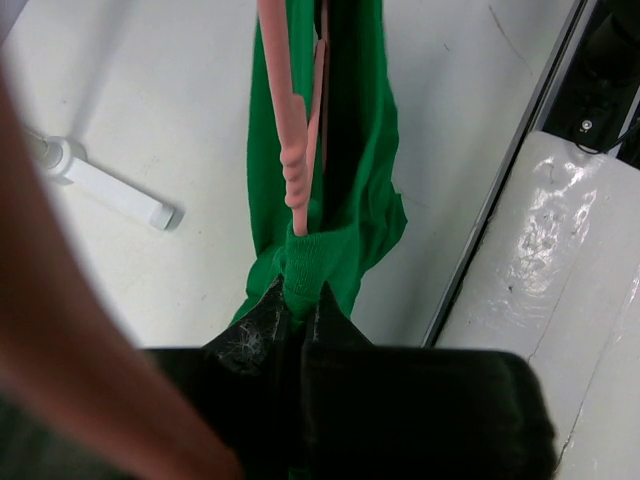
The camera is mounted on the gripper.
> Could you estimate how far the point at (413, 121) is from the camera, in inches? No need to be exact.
18 in
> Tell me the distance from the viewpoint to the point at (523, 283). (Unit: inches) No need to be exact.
16 in
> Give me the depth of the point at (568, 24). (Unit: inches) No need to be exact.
17 in
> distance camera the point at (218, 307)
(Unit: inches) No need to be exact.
18 in
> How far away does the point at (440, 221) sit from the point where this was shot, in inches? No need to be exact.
17 in
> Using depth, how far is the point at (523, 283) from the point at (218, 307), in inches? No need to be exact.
13 in
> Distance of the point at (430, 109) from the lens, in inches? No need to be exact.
18 in
